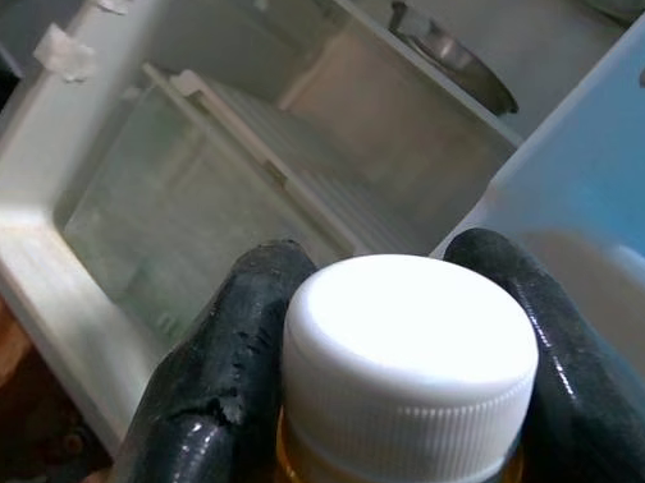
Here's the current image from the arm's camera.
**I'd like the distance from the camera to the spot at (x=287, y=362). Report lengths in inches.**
Roughly 2.4 inches

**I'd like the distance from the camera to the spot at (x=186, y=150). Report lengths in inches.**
Roughly 21.4 inches

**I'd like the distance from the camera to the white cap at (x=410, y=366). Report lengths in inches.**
Roughly 2.2 inches

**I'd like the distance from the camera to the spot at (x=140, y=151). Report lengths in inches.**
Roughly 22.3 inches

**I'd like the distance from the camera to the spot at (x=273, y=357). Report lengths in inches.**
Roughly 2.5 inches

